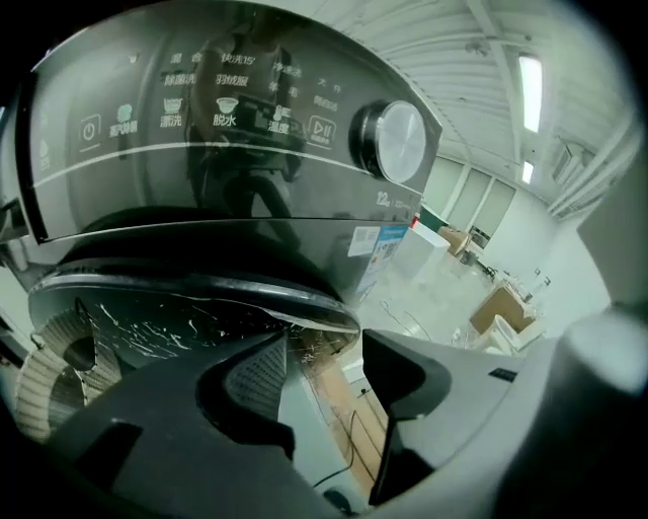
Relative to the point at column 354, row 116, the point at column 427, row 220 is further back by 438 cm.
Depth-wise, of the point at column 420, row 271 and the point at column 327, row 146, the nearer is the point at column 327, row 146.
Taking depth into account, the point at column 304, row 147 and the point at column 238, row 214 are 7 cm apart.
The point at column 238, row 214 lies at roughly 9 cm from the camera.
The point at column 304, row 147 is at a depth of 10 cm.
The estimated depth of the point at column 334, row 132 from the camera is 8 cm.
